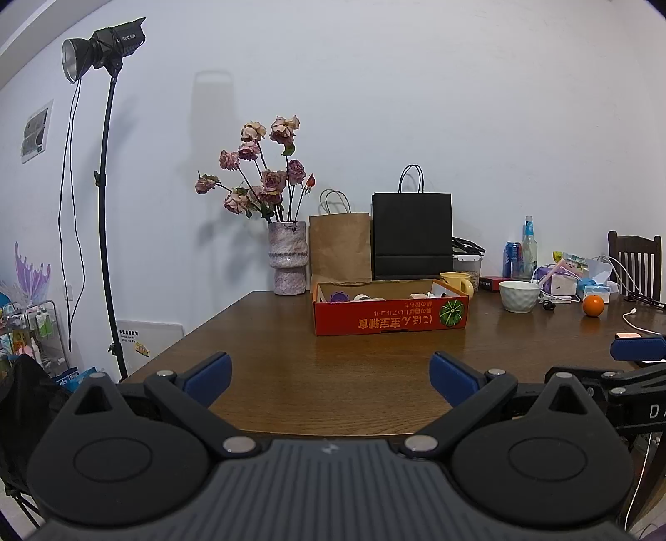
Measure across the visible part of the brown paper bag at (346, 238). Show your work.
Real size ~ 20.6 cm
Endpoints: (309, 240), (369, 238)
Size in the image = sqrt((369 - 309)**2 + (240 - 238)**2) = 60 px
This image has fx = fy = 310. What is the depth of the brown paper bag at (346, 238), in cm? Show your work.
Distance = focal length * real size / size in the image = 310 * 20.6 / 60 = 106.4 cm
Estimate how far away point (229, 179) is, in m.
1.079
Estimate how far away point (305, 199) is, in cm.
107.2
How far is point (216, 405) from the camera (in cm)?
36.0
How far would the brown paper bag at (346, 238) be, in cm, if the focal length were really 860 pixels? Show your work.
Distance = focal length * real size / size in the image = 860 * 20.6 / 60 = 295.3 cm
